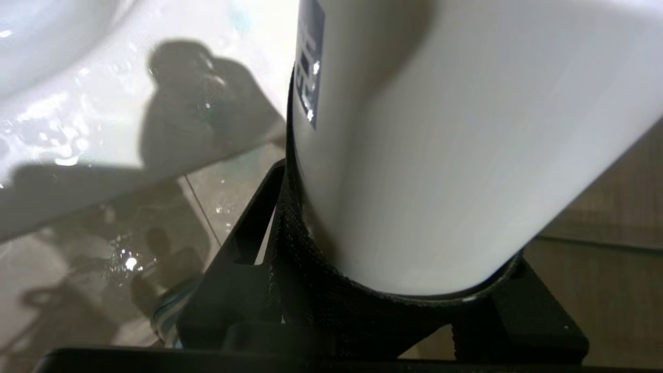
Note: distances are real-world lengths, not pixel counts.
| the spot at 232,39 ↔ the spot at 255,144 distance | 0.059 meters |
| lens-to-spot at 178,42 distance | 0.168 meters |
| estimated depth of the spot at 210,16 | 0.176 meters |
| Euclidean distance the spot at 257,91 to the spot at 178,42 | 0.047 meters |
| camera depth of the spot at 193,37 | 0.172 meters |
